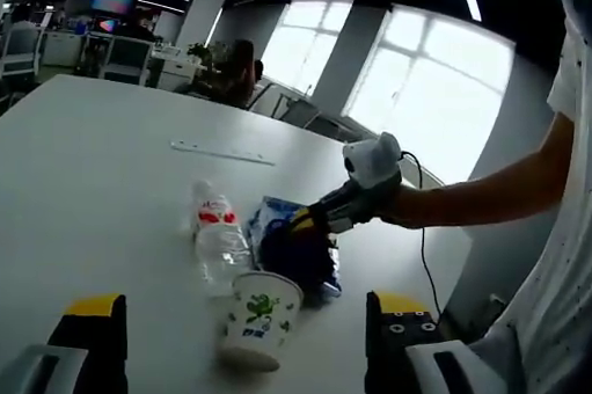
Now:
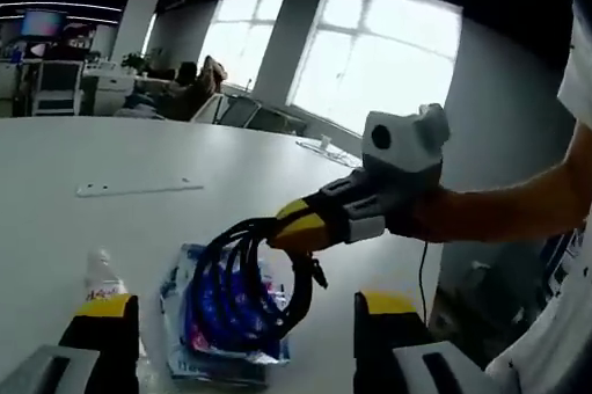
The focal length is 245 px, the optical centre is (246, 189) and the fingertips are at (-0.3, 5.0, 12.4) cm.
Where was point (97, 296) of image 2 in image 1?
[211, 206]
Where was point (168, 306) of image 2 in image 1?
[254, 233]
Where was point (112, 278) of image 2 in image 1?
[221, 199]
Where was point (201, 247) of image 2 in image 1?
[278, 200]
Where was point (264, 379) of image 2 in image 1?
[322, 298]
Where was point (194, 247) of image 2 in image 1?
[273, 200]
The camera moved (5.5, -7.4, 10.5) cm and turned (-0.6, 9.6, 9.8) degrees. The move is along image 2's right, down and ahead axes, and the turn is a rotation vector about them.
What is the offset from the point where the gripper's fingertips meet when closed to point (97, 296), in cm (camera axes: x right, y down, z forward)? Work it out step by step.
Same point in image 1: (211, 206)
Lens distortion: too large to triangulate
Depth by eye ~ 18.4 cm
Right of the camera ~ -14.1 cm
Down from the camera ~ 10.1 cm
From the fingertips = (right, down, depth) - fingertips = (-14.1, 10.1, 18.4) - (-0.3, 5.0, 12.4) = (-13.8, 5.1, 6.0) cm
Between the fingers? no
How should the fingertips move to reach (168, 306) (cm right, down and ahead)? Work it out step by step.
Same point in image 1: (254, 233)
Lens distortion: too large to triangulate
Depth by eye ~ 25.4 cm
Right of the camera ~ -9.2 cm
Down from the camera ~ 13.8 cm
From the fingertips = (right, down, depth) - fingertips = (-9.2, 13.8, 25.4) - (-0.3, 5.0, 12.4) = (-8.9, 8.8, 13.0) cm
Between the fingers? no
